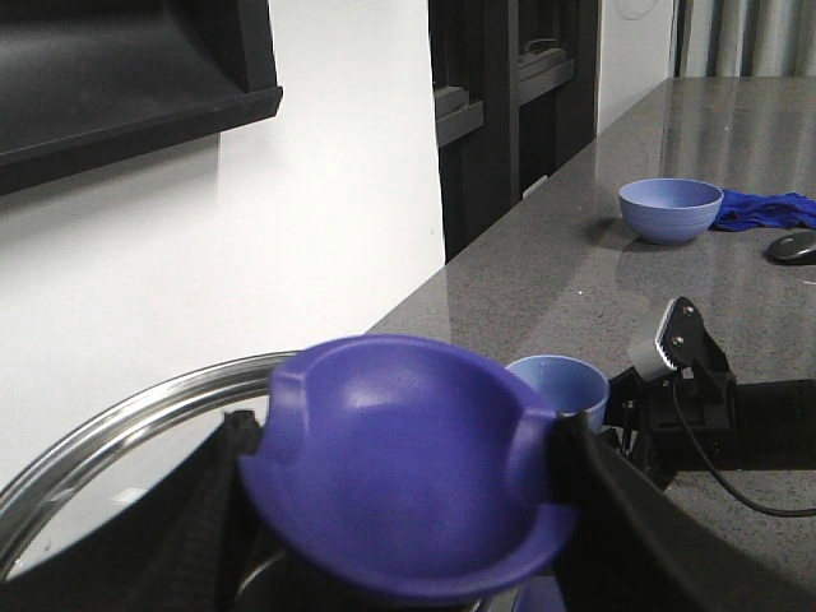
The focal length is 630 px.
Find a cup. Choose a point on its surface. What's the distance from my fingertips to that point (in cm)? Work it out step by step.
Where the fingertips would meet: at (406, 459), depth ≈ 11.6 cm
Cup: at (560, 390), depth ≈ 51.7 cm
Ahead = object depth - fingertip depth = 51.7 - 11.6 = 40.1 cm
Right of the fingertips ≈ 12.5 cm
Down from the fingertips ≈ 5.8 cm
Distance = sqrt(ahead^2 + right^2 + down^2) = sqrt(40.1^2 + 12.5^2 + 5.8^2) = 42.4 cm
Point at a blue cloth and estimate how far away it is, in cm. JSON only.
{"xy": [764, 208], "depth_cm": 98.7}
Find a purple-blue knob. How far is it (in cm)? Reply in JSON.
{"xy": [409, 472], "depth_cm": 11.4}
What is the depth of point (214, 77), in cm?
46.9
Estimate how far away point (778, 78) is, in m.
2.163
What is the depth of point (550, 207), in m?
1.154
